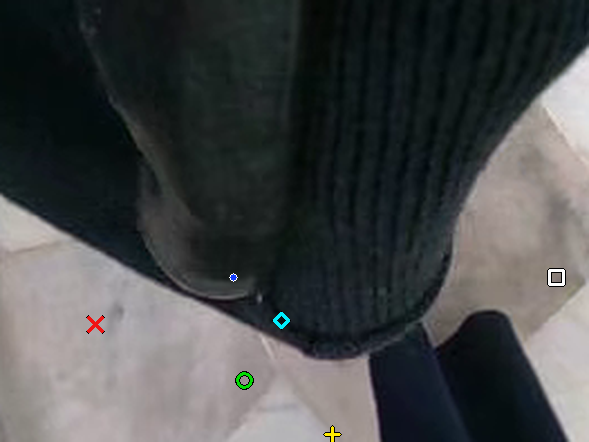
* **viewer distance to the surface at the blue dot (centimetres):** 8.7
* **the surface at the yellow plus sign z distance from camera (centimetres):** 91.6
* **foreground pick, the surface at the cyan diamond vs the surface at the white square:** surface at the cyan diamond
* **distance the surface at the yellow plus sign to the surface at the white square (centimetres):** 27.1
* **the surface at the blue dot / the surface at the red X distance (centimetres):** 77.5
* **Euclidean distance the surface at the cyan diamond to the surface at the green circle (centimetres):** 79.5
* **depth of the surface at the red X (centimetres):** 83.5
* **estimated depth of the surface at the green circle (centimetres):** 87.8
